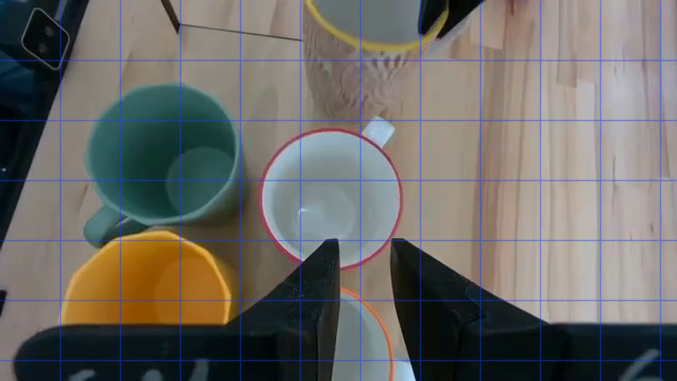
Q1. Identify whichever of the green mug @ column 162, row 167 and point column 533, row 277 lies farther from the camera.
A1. point column 533, row 277

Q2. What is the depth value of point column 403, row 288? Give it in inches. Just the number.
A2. 3.6

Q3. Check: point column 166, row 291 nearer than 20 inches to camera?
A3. Yes

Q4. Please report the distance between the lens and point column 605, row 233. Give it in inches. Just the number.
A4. 14.9

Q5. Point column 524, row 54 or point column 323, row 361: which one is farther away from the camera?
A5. point column 524, row 54

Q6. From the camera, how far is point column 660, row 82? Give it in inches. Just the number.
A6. 16.8

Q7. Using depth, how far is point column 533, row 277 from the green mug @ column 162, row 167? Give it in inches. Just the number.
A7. 14.9

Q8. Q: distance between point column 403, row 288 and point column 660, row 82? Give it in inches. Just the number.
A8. 21.2

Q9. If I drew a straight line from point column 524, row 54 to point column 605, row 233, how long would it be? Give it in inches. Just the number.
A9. 9.0

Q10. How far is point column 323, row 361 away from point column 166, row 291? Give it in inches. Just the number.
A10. 9.9

